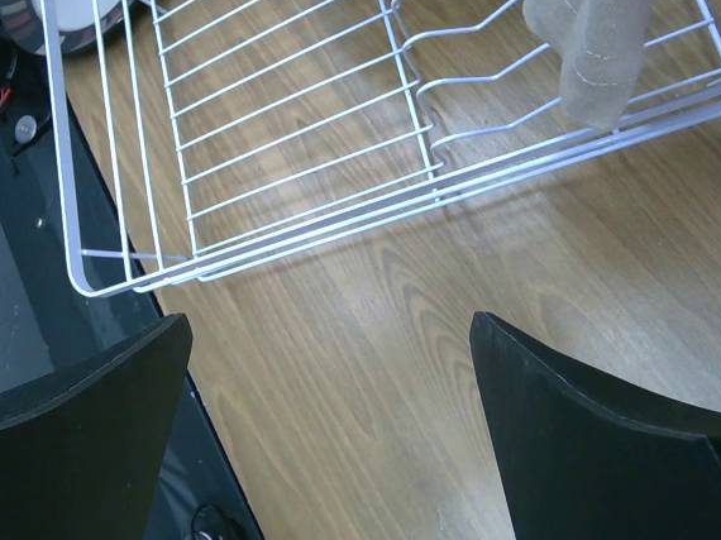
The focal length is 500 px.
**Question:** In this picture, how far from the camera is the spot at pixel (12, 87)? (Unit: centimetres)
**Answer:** 49.7 centimetres

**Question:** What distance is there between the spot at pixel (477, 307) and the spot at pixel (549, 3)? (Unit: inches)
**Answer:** 8.3 inches

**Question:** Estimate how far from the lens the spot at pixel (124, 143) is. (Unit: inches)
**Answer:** 17.5 inches

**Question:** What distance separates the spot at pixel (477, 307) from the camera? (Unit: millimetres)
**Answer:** 323 millimetres

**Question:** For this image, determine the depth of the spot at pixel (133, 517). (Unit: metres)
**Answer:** 0.111 metres

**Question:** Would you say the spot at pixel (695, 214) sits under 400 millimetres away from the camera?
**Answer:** yes

